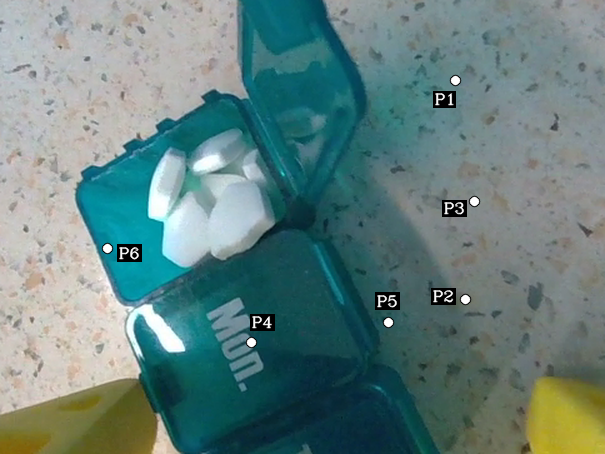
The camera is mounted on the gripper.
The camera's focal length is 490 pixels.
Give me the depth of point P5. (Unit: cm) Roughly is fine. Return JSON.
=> {"result_cm": 10}
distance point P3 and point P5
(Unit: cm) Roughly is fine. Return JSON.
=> {"result_cm": 3}
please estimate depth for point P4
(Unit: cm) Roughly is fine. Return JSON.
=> {"result_cm": 8}
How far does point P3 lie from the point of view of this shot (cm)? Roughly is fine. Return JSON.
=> {"result_cm": 10}
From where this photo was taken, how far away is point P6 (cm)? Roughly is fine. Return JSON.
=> {"result_cm": 10}
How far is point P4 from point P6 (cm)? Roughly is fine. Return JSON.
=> {"result_cm": 3}
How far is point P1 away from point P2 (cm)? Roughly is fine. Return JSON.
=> {"result_cm": 4}
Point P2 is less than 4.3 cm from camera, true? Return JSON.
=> {"result": false}
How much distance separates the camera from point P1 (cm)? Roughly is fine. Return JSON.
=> {"result_cm": 10}
